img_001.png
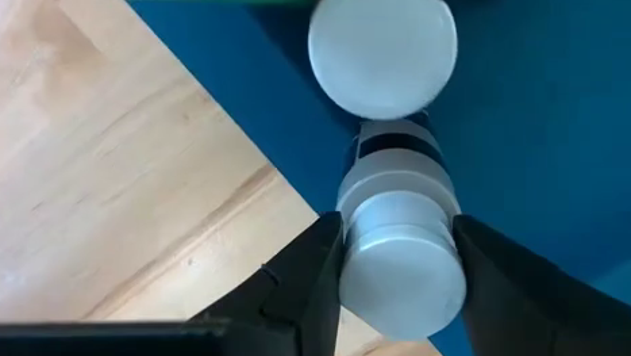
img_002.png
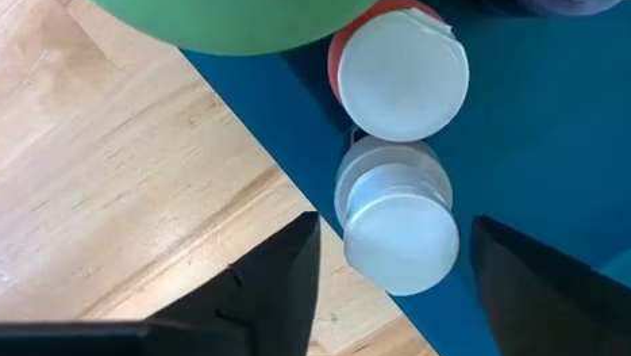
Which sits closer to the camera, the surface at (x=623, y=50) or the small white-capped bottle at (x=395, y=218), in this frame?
The small white-capped bottle at (x=395, y=218)
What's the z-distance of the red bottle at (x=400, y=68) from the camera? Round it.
About 0.09 metres
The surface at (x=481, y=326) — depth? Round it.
About 0.22 metres
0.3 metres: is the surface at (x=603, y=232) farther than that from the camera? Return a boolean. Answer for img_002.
False
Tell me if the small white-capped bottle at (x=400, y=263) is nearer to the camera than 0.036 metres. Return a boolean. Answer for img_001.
False
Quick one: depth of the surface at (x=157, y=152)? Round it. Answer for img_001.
About 0.20 metres
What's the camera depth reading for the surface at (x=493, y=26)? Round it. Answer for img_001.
About 0.17 metres
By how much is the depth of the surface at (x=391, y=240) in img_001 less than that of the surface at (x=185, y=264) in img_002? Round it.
0.14 metres
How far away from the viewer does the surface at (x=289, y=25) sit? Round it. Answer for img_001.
About 0.17 metres
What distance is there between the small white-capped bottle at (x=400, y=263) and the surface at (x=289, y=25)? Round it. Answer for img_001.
About 0.12 metres
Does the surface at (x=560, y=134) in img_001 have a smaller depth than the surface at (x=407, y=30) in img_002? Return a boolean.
False
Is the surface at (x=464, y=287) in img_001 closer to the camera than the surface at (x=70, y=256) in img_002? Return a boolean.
True
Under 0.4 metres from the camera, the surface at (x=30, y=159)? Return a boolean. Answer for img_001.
True
